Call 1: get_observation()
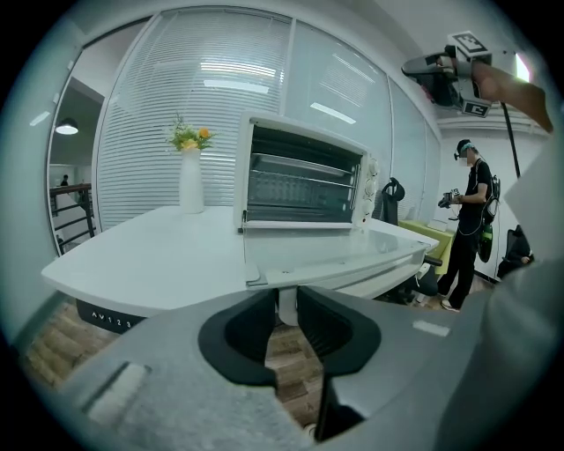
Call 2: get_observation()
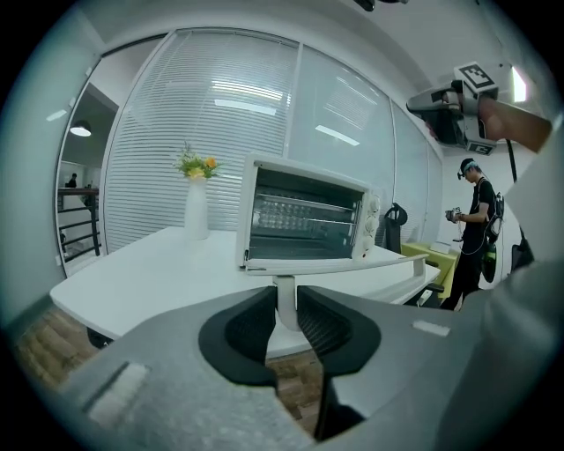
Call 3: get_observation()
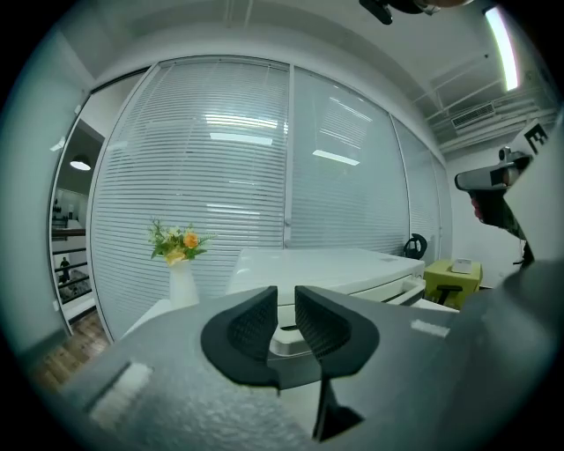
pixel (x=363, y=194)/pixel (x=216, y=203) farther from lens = pixel (x=363, y=194)
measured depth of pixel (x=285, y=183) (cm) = 59.2
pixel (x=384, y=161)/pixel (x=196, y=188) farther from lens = pixel (x=384, y=161)
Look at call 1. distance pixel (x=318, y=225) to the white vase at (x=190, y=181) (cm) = 45.8
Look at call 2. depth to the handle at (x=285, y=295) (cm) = 10.2
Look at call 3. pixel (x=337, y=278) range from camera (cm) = 17.4
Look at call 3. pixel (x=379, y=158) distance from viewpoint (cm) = 79.0
